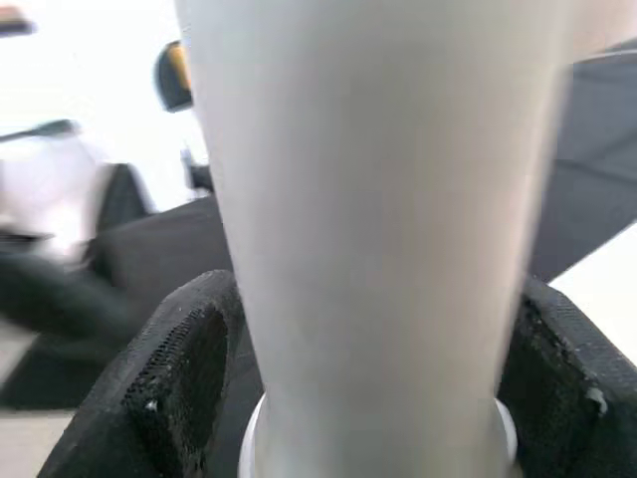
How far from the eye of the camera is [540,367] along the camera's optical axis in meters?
0.064

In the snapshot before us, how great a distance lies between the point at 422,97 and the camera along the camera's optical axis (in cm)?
3.8

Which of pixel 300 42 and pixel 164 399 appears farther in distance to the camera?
pixel 164 399

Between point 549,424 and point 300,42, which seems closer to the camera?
point 300,42

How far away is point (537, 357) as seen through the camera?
0.213ft

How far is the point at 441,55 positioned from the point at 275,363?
47mm

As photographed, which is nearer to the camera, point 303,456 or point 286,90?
point 286,90

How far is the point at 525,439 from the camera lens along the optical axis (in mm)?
67

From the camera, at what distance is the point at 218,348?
0.076 meters

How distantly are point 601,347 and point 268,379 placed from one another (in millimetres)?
52

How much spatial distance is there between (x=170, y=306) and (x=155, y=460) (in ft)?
0.078

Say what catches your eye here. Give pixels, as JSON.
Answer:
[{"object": "leg", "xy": [378, 218]}]

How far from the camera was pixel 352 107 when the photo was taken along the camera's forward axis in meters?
0.040

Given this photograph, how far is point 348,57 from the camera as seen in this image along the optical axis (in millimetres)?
38

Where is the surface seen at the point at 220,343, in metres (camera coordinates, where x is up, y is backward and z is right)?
(-0.021, -0.077, -0.019)

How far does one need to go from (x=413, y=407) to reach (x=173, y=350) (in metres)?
0.037

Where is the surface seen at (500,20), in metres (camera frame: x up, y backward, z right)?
(0.020, -0.037, 0.017)

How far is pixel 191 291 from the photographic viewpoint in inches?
3.00
